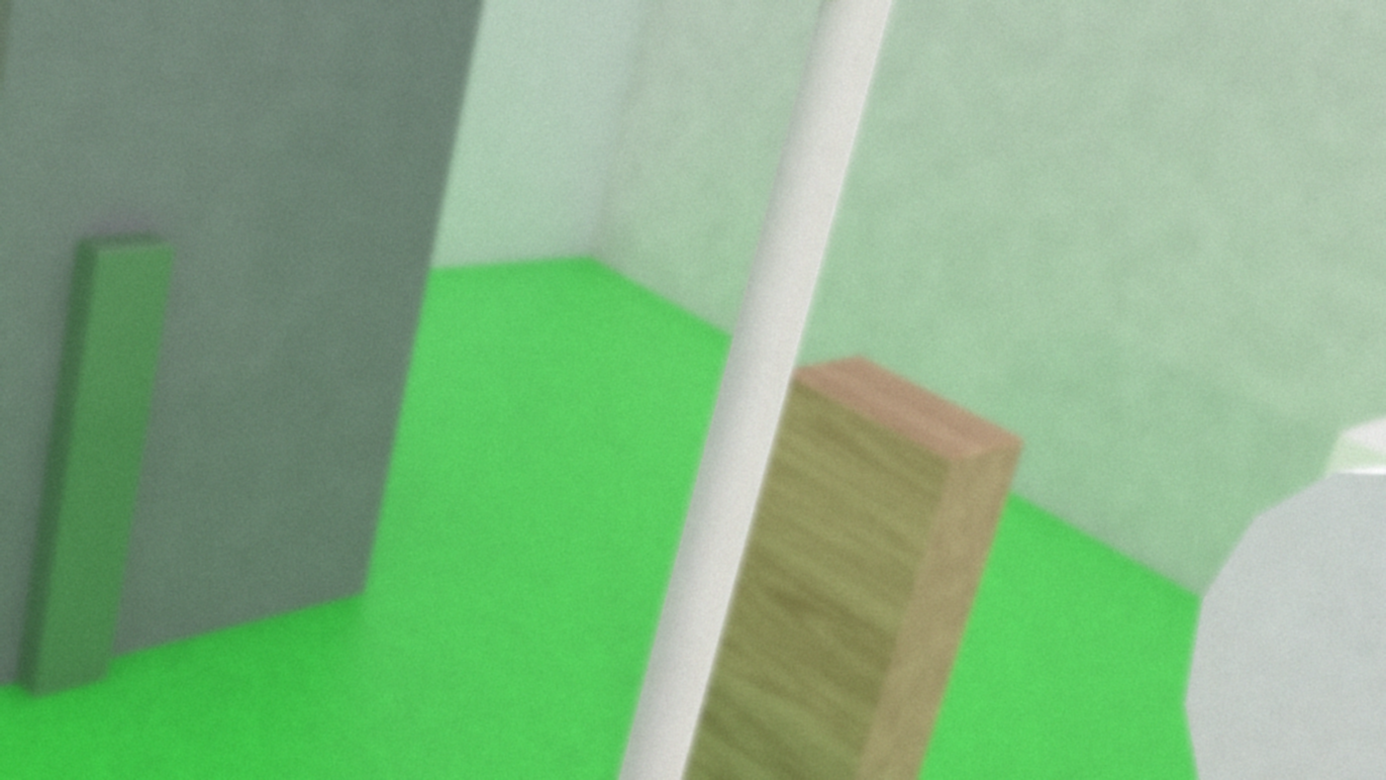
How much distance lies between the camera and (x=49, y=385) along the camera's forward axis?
6.959 feet

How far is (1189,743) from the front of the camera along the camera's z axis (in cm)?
276.3

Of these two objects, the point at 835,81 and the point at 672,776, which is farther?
the point at 672,776

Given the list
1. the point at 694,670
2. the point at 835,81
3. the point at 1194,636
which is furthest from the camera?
the point at 1194,636

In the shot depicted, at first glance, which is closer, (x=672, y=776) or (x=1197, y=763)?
(x=672, y=776)

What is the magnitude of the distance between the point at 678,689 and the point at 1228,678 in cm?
15.9

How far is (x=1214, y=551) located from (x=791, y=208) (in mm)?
3010

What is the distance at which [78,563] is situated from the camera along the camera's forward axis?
86.46 inches

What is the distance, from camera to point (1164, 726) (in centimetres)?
279.4

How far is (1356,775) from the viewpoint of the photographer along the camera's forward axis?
16.34 inches

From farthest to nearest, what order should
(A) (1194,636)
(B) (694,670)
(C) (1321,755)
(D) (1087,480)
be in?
(D) (1087,480) → (A) (1194,636) → (C) (1321,755) → (B) (694,670)

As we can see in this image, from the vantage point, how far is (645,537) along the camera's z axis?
2.953m

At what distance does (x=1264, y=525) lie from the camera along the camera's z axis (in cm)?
43.3

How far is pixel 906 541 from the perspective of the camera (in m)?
1.640

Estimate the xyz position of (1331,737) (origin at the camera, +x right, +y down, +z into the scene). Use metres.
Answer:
(0.125, 0.068, 0.420)

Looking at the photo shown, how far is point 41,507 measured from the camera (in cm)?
217.3

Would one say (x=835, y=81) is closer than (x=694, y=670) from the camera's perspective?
Yes

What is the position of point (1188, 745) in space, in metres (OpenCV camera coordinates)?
(0.638, 0.459, 2.758)

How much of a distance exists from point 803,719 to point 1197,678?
1.297 meters

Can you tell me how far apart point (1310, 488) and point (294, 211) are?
6.346ft

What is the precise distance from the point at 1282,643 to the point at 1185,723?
2.475 metres

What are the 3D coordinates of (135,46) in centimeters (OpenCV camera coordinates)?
(-52.9, -32.6, 203.1)

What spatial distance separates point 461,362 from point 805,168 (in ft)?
10.240
